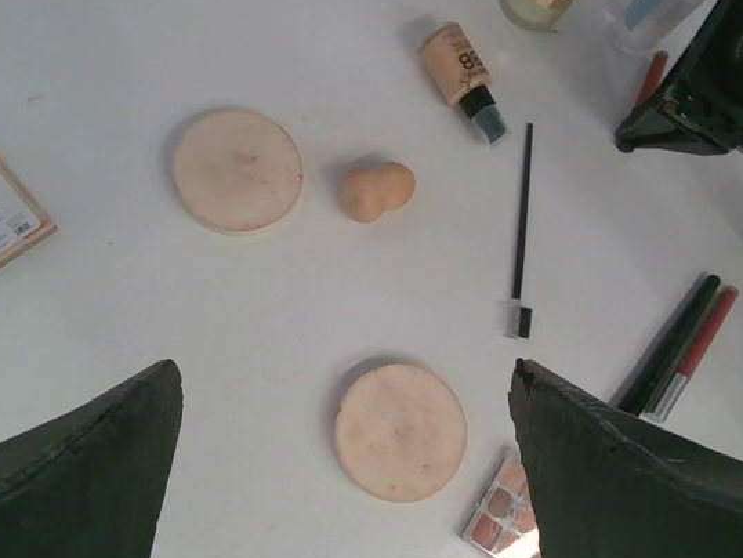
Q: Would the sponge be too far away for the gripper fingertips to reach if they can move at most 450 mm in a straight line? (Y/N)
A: N.
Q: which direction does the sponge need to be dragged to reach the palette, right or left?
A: Right.
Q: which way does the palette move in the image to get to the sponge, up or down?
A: Up.
